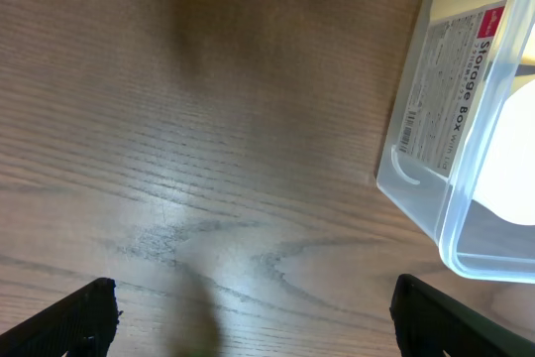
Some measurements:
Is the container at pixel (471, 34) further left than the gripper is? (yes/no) No.
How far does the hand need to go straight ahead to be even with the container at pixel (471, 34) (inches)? About 3.9in.
